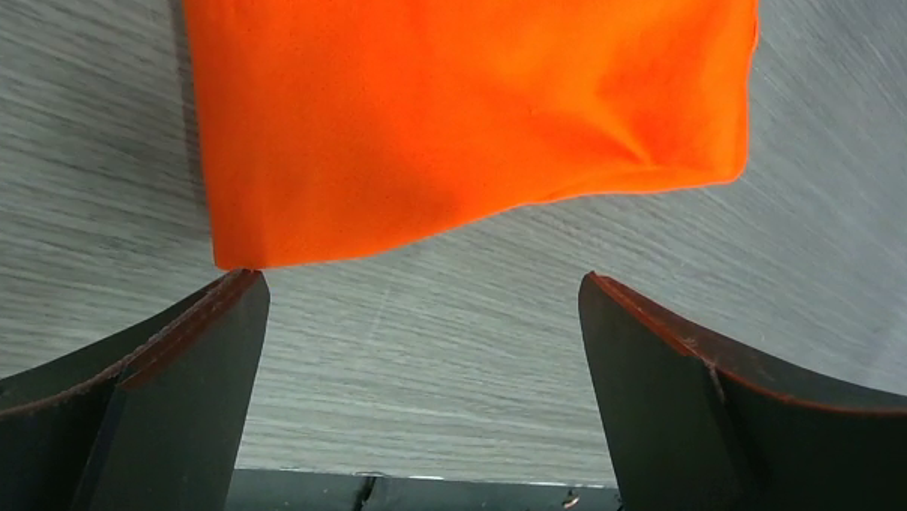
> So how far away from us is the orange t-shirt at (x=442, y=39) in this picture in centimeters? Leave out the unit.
15.5
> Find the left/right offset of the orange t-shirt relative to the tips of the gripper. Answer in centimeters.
0.6 right
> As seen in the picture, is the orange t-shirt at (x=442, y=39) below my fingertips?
no
